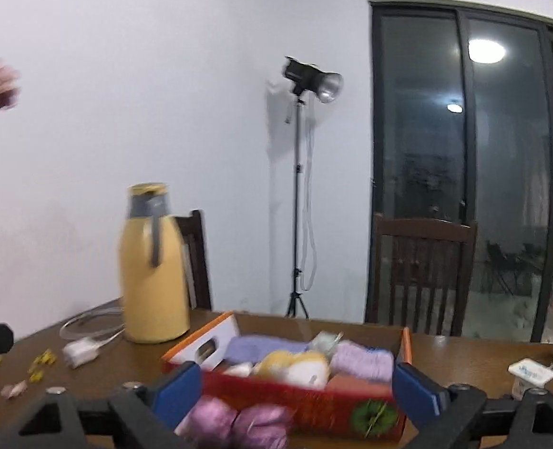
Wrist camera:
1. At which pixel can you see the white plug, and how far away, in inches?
(79, 350), 21.6 inches
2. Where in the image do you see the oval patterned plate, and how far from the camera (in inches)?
I don't see any oval patterned plate in this image.
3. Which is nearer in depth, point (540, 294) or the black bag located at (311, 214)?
I don't see any black bag in this image.
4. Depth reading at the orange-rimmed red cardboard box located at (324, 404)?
The camera is separated from the orange-rimmed red cardboard box located at (324, 404) by 14.6 inches.
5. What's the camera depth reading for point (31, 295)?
Point (31, 295) sits 27.1 inches from the camera.
